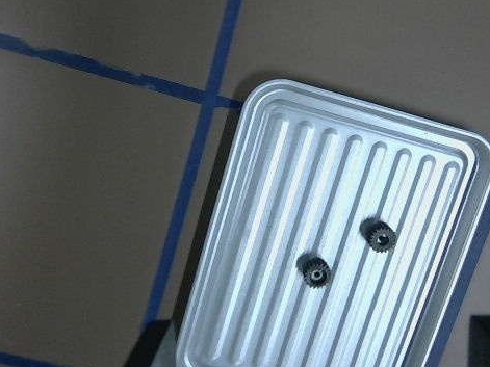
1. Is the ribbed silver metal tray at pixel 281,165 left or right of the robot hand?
left
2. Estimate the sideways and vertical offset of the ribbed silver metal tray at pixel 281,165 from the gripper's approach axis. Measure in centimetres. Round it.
left: 1 centimetre; up: 3 centimetres
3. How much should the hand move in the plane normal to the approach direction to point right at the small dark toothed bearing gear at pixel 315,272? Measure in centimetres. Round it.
right: 1 centimetre, down: 6 centimetres
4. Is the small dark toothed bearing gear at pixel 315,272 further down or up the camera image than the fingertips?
up
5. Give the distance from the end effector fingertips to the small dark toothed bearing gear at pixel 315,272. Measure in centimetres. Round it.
around 22 centimetres
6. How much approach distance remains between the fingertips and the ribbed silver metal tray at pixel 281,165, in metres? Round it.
around 0.21 metres
